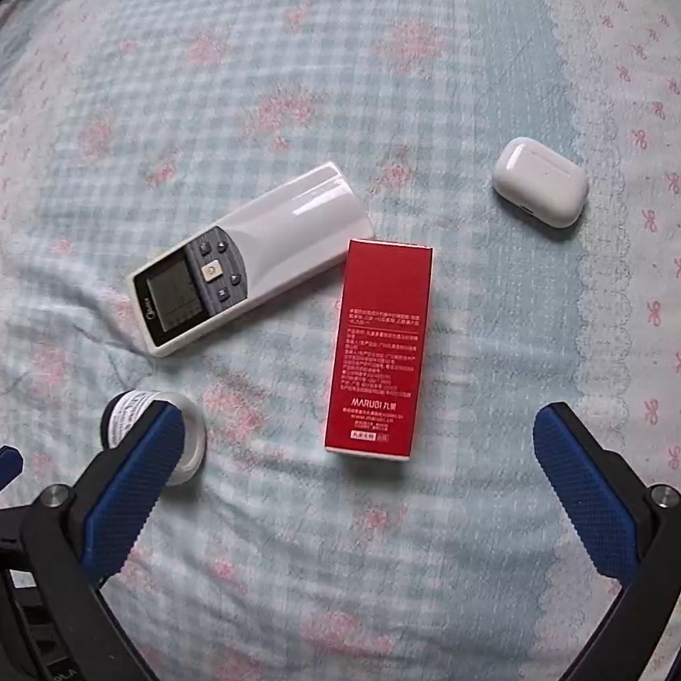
the red box @ (381, 352) size along longest axis = 4 in
range to the earbud case @ (540, 181) = 8 in
the red box @ (381, 352) to the remote @ (252, 256) dist = 4 in
